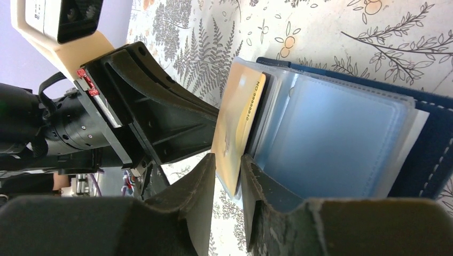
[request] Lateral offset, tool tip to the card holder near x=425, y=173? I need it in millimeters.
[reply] right: 89 mm
